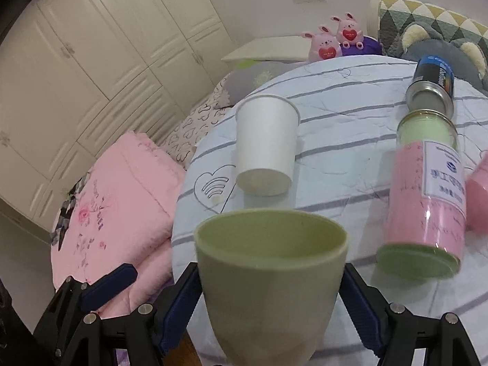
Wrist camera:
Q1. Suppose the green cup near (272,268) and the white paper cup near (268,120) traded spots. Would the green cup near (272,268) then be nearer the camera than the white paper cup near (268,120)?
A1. no

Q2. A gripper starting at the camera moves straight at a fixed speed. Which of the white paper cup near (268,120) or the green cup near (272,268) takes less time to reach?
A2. the green cup

